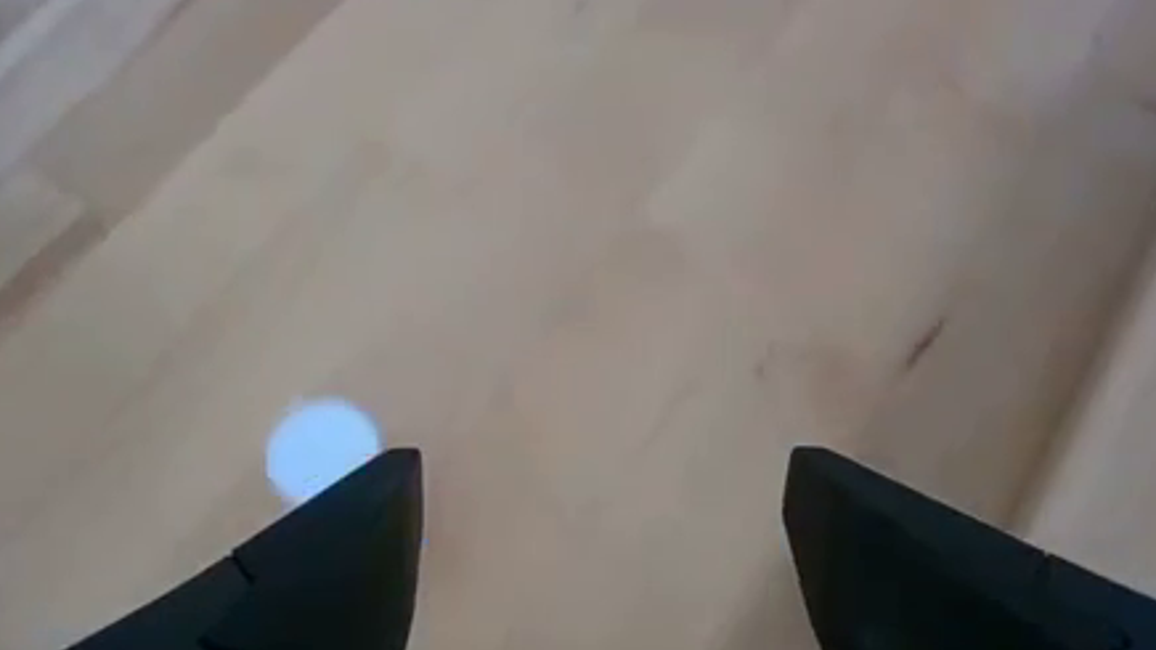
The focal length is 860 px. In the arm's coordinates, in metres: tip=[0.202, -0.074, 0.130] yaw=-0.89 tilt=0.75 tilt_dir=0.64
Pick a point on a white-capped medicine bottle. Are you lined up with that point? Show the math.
White-capped medicine bottle: at (322, 444)
Going straight down, the gripper lands at: (542, 613)
Error right in the picture ≈ -0.067 m
Error up in the picture ≈ 0.051 m
Picture right, in the arm's axes = (cos(yaw), sin(yaw)) = (cos(-0.89), sin(-0.89)) = (0.629, -0.777)
Picture up, in the arm's axes = (-sin(yaw), cos(yaw)) = (0.777, 0.629)
Move = error right × picture right + error up × picture up = -0.067 × (0.629, -0.777) + 0.051 × (0.777, 0.629) = (-0.003, 0.084) m
New position = tip + move = (0.202, -0.074) + (-0.003, 0.084) = (0.199, 0.010) m
Distance to move = √((-0.003)² + 0.084²) = 0.084 m
Lined up (within 0.02 m)? 0.084 ≥ 0.02, so no
